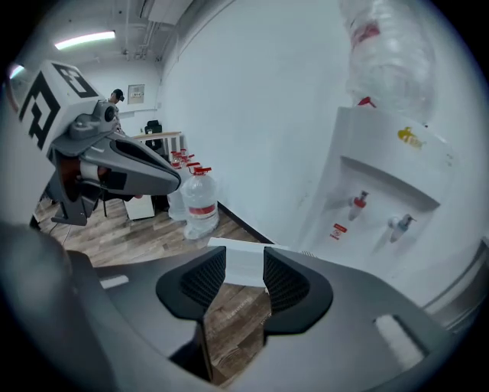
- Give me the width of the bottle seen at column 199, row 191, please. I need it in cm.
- Approximately 22.2 centimeters.
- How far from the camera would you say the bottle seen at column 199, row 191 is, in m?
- Approximately 0.719 meters.
